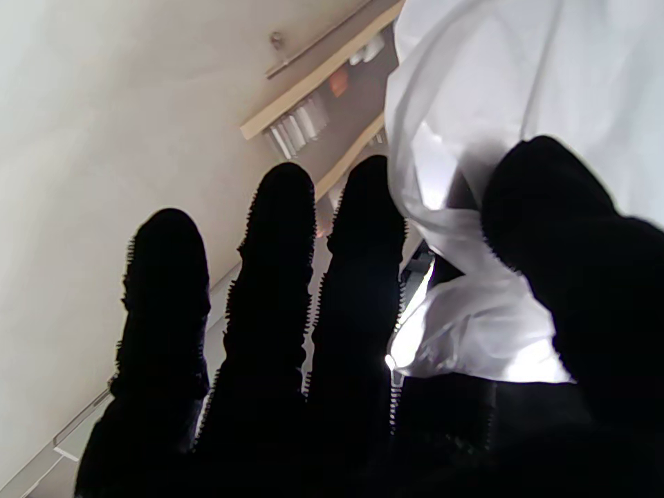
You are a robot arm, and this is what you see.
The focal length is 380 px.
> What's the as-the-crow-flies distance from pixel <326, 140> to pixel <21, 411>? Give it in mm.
699 millimetres.
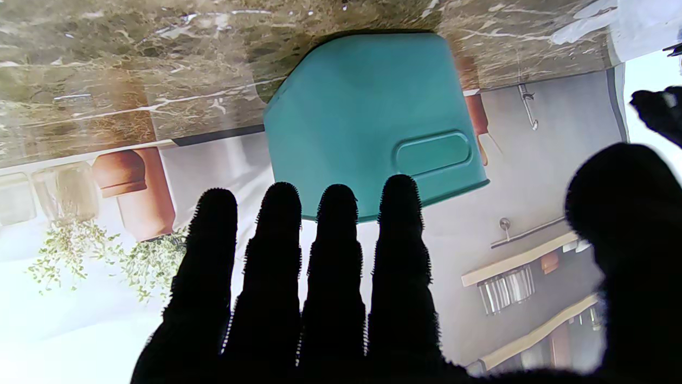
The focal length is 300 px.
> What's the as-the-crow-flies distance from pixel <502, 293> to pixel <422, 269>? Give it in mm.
772 millimetres.
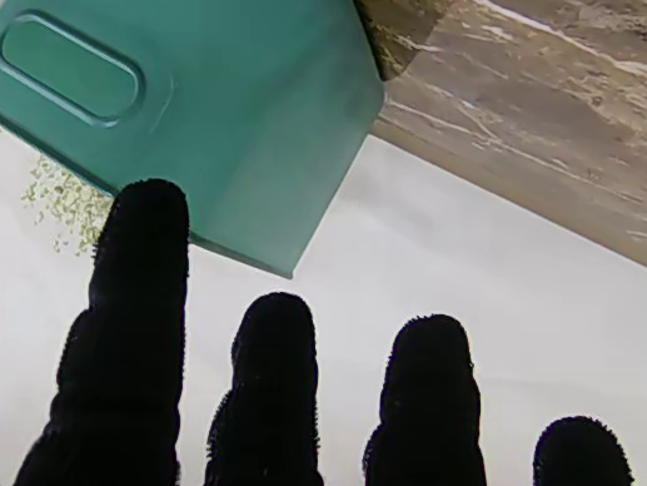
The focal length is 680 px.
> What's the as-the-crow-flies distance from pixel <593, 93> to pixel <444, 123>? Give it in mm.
174 millimetres.
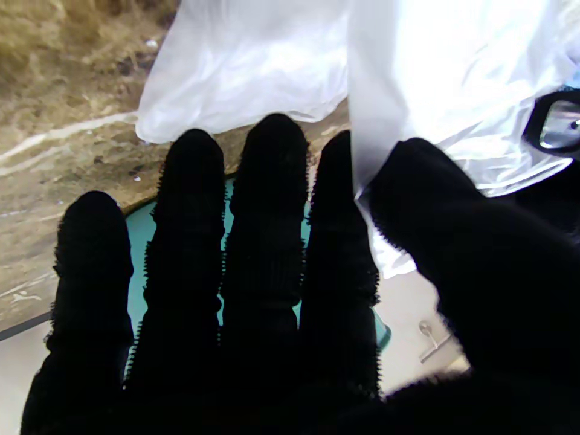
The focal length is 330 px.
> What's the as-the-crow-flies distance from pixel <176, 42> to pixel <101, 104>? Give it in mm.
32 millimetres.
